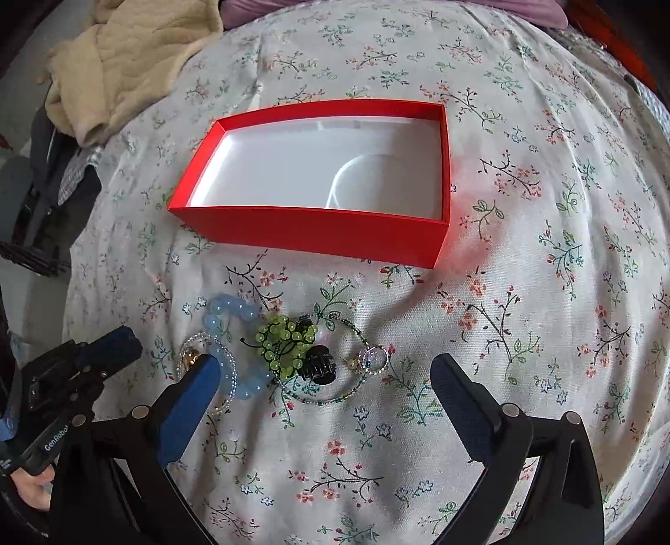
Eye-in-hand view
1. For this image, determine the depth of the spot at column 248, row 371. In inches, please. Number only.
7.0
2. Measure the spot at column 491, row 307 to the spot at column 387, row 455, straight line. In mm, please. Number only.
117
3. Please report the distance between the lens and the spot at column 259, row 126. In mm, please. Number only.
185
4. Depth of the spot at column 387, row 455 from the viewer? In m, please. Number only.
0.139
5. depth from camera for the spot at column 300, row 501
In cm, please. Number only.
14.0
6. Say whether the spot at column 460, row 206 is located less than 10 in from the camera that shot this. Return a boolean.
True
